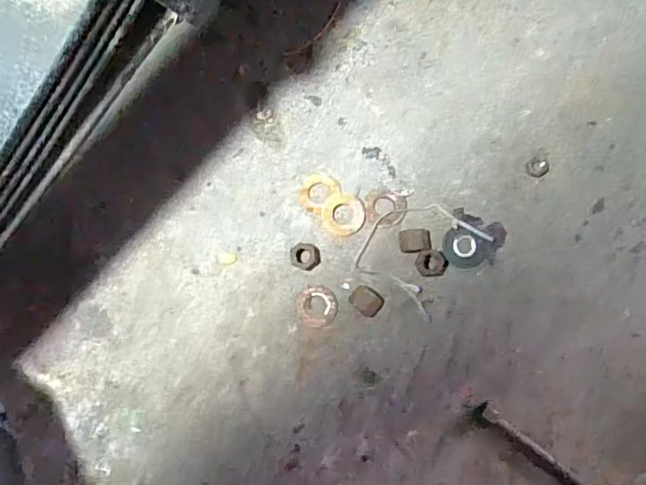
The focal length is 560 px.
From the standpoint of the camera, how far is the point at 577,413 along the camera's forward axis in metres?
0.411

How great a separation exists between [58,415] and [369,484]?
249 millimetres

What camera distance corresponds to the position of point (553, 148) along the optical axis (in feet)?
1.428

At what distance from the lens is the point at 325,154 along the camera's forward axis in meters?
0.451

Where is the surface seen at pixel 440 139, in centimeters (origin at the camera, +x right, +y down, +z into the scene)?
(9.4, -8.2, 44.7)

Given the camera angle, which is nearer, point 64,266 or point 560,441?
point 560,441

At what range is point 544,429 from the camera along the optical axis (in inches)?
16.18

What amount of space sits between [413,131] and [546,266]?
0.147 m

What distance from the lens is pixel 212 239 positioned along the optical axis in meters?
0.453

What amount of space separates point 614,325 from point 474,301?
104 millimetres

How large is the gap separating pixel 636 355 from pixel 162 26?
38.8 cm

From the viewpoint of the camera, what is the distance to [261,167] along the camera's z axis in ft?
1.493

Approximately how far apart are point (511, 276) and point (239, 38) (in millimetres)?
290

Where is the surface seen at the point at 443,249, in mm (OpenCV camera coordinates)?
(93, 5, 432)

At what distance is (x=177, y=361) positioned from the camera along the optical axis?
1.462 feet

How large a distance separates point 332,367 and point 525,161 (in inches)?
8.62

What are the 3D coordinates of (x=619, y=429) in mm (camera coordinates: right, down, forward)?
(216, 136, 408)

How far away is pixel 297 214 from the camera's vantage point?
17.61 inches

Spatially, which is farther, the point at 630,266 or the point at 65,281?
the point at 65,281

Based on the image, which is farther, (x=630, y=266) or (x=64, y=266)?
(x=64, y=266)

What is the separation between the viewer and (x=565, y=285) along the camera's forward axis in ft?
1.394
